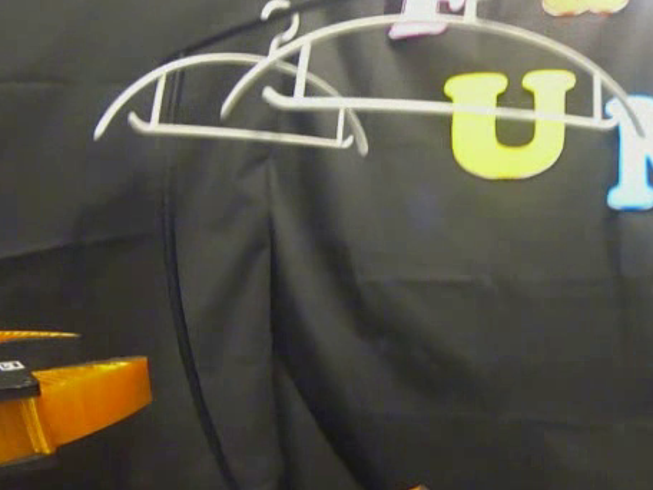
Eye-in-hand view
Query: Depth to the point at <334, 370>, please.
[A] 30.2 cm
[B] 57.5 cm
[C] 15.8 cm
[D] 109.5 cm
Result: D
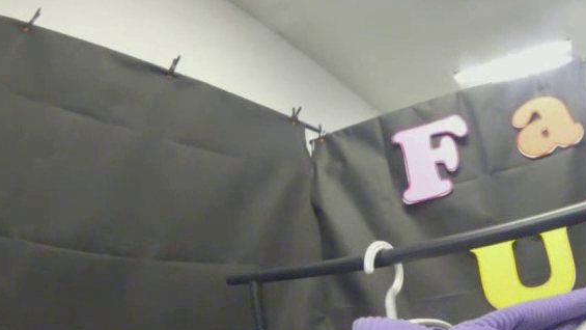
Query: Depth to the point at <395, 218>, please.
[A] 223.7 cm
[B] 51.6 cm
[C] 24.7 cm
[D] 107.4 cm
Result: D
